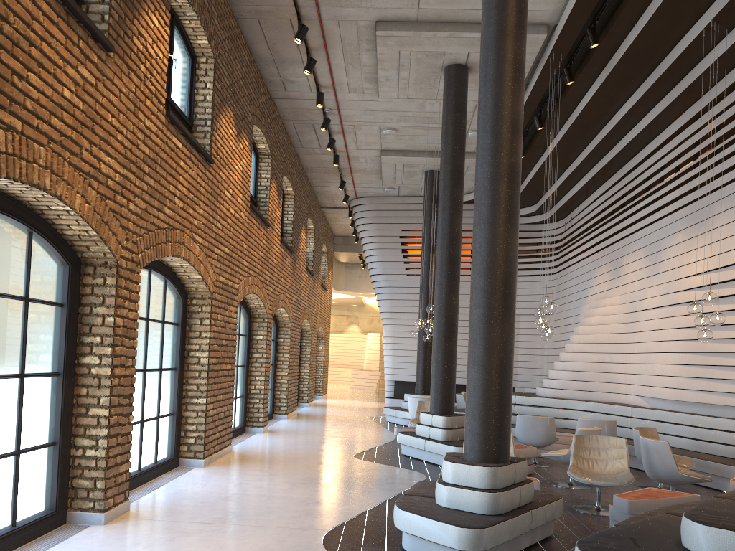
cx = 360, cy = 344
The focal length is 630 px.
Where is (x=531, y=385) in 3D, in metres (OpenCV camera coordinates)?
(4.60, 1.12, 16.98)

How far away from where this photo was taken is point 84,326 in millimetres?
5363

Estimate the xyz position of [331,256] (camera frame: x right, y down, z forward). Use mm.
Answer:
(-1080, -3269, 23642)

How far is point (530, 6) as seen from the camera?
322 inches

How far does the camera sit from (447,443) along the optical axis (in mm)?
9001

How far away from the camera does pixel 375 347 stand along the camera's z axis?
33395 mm

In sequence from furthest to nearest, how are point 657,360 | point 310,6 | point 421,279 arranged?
point 421,279 > point 657,360 > point 310,6

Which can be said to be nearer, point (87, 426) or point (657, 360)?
point (87, 426)

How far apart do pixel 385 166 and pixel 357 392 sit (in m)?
14.7

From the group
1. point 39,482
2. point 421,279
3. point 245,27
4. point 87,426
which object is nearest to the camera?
point 39,482

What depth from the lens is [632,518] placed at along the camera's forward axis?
484 cm

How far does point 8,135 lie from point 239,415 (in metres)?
8.26

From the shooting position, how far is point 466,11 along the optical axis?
8.37 metres

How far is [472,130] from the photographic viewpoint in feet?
41.4

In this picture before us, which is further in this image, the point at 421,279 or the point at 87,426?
the point at 421,279

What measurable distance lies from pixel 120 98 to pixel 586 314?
1029 centimetres

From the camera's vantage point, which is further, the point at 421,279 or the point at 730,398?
the point at 421,279

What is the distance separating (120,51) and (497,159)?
3231 millimetres

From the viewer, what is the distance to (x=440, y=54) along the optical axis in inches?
366

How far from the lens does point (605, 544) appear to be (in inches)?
135

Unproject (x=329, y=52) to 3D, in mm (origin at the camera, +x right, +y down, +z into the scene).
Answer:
(-462, -4451, 9645)

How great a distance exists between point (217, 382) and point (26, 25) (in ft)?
17.5

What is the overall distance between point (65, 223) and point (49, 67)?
1.13 m
